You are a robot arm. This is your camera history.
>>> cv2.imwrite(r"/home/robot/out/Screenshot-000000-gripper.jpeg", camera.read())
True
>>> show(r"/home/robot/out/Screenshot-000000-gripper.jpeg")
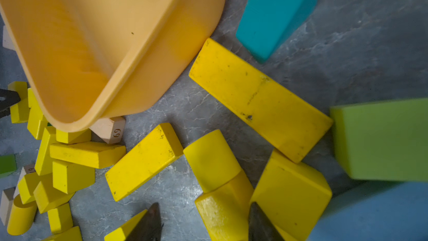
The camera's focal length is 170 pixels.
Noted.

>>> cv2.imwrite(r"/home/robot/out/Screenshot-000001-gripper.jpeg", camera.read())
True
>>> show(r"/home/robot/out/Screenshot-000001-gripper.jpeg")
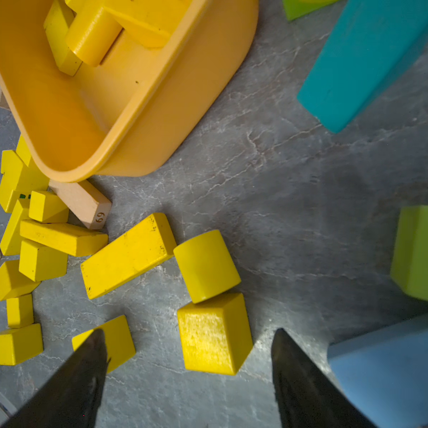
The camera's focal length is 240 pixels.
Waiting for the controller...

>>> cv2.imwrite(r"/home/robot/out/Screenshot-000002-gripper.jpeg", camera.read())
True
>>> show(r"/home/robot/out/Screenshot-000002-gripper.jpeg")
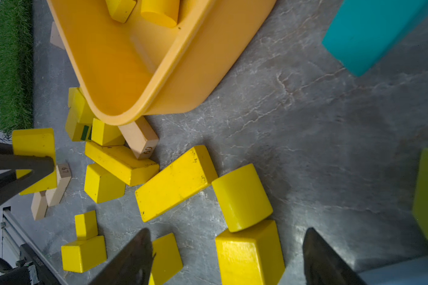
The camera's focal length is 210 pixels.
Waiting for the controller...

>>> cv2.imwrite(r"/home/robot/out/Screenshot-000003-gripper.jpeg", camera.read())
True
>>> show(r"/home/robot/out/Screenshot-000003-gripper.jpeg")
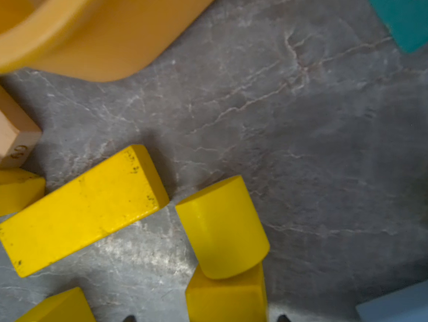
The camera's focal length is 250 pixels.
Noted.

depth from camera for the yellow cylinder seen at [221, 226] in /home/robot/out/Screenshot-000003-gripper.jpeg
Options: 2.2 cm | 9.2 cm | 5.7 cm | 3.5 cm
9.2 cm

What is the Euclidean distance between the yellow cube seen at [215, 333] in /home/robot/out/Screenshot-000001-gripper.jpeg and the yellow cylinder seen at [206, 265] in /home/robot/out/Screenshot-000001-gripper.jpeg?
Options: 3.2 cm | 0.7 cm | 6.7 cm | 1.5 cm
3.2 cm

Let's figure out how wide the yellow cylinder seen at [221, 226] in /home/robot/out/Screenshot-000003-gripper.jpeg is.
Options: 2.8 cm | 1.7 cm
2.8 cm

